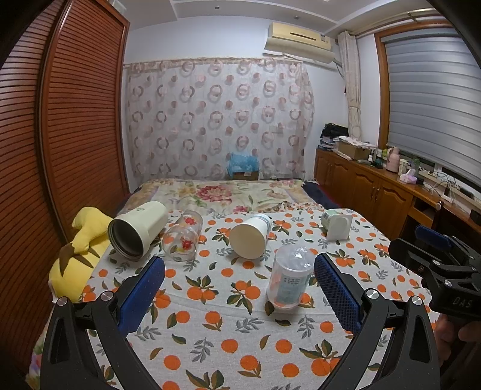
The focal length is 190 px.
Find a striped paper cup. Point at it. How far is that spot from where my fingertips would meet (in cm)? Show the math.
Where the fingertips would meet: at (239, 252), depth ≈ 13.1 cm
Striped paper cup: at (251, 237), depth ≈ 32.1 cm
Ahead = object depth - fingertip depth = 32.1 - 13.1 = 19.0 cm
Right of the fingertips ≈ 2.0 cm
Down from the fingertips ≈ 2.4 cm
Distance = sqrt(ahead^2 + right^2 + down^2) = sqrt(19.0^2 + 2.0^2 + 2.4^2) = 19.3 cm
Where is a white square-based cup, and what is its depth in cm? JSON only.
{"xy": [337, 223], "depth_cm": 37.6}
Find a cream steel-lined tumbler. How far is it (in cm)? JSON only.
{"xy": [137, 228], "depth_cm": 28.6}
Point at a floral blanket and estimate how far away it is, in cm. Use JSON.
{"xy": [228, 192], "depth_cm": 135.8}
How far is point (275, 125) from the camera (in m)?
2.075
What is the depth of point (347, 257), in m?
0.329
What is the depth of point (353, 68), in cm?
147.5
